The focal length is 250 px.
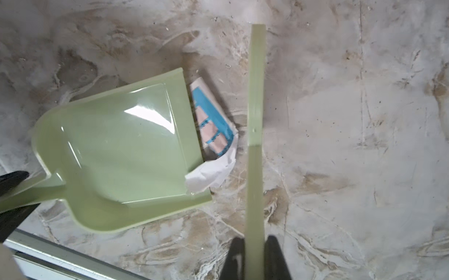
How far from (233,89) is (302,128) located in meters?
0.076

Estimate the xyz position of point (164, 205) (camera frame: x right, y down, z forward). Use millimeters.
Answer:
(-57, 59, 264)

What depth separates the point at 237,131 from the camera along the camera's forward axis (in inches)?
9.36

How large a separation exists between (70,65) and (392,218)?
35.3 centimetres

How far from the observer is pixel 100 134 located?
23.0 cm

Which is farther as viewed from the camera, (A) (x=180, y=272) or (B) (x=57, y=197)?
(A) (x=180, y=272)

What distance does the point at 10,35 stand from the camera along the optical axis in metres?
0.218

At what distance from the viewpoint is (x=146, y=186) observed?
0.259m

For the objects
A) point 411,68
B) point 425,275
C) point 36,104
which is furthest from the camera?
point 425,275

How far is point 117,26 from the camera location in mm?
208

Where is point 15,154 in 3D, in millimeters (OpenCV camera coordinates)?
(-194, 10, 263)

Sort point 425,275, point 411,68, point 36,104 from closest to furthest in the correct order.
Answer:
point 411,68
point 36,104
point 425,275

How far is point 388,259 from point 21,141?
407mm

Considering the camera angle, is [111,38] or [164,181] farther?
[164,181]

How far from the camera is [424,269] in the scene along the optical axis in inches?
11.45

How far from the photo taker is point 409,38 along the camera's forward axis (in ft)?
0.629

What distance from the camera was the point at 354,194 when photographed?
0.844 feet

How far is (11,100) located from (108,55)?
9.7 centimetres

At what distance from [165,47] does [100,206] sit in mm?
151

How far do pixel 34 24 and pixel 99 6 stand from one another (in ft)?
0.179

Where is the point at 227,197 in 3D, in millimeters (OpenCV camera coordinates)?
(5, 55, 267)

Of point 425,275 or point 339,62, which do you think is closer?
point 339,62

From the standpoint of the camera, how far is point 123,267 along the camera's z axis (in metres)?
0.312
